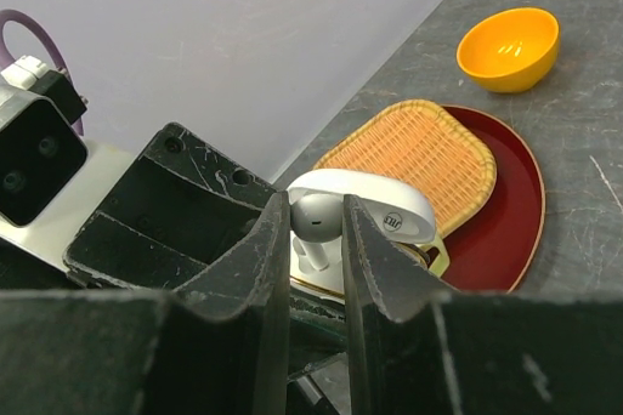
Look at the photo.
> How wide should I open the fingers to get around the orange bowl? Round it.
11 cm
> Determine whether the red plate or the orange bowl is closer to the camera.
The red plate
